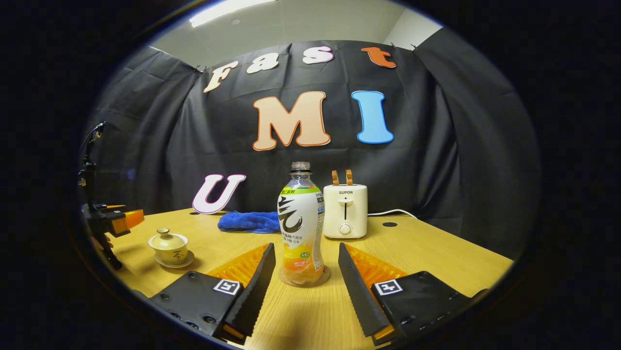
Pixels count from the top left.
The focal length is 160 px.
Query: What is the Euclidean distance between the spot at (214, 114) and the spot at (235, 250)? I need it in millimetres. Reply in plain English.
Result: Roughly 962 millimetres in a straight line.
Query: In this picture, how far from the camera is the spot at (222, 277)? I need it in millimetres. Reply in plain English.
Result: The spot at (222, 277) sits about 74 millimetres away.
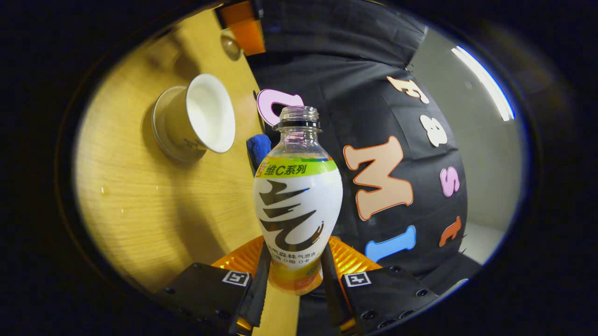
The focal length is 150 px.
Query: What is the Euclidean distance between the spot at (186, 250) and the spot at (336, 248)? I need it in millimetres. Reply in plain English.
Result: Roughly 170 millimetres in a straight line.
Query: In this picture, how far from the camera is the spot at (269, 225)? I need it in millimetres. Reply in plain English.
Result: The spot at (269, 225) sits about 87 millimetres away.
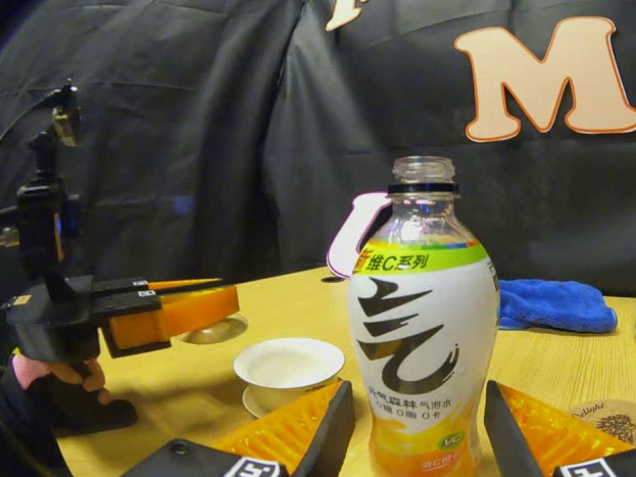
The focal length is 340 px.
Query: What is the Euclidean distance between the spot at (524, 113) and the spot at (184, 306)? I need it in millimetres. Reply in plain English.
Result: Roughly 706 millimetres in a straight line.
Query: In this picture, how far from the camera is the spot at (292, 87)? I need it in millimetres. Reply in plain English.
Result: The spot at (292, 87) sits about 1141 millimetres away.
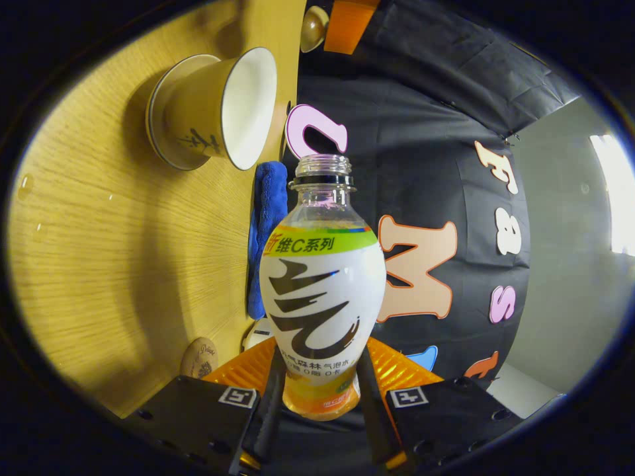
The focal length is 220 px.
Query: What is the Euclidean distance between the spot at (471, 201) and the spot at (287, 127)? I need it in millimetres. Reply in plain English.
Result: Roughly 727 millimetres in a straight line.
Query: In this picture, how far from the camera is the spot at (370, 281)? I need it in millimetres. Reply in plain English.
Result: The spot at (370, 281) sits about 82 millimetres away.
